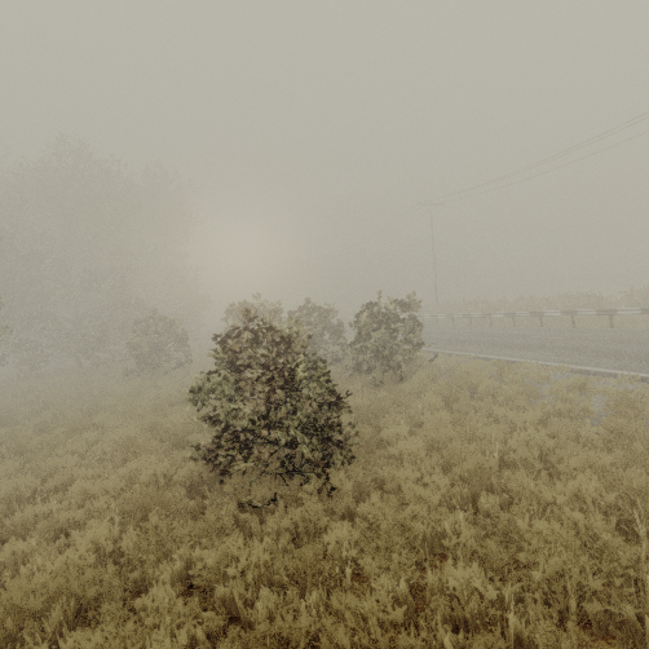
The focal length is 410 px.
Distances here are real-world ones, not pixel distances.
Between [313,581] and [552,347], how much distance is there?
44.6 feet

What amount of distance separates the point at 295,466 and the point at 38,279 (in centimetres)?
3019

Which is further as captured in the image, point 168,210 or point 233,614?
point 168,210

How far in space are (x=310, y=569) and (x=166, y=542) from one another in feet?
6.88

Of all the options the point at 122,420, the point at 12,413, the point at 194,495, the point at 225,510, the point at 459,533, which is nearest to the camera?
the point at 459,533

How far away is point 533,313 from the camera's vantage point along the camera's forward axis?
22711mm

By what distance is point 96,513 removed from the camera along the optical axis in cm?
674

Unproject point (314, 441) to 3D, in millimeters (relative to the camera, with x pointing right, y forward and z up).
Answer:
(-138, 6452, -1769)

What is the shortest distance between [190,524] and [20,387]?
26.3 meters

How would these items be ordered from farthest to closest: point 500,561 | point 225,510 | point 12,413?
point 12,413
point 225,510
point 500,561

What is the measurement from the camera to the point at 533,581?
12.8ft

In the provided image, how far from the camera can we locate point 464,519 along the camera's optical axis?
5194 mm

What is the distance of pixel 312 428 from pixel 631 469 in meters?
4.29

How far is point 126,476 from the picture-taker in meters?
7.69

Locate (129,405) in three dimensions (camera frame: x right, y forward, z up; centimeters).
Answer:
(-618, 1356, -254)

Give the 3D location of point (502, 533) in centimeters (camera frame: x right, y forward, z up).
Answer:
(213, 507, -248)

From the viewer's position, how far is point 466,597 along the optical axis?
12.2 feet

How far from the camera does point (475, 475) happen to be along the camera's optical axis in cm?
601

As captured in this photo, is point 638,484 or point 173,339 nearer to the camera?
point 638,484

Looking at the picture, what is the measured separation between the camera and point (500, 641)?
3227 mm

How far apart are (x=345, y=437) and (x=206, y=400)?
2575mm

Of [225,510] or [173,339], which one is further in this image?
[173,339]
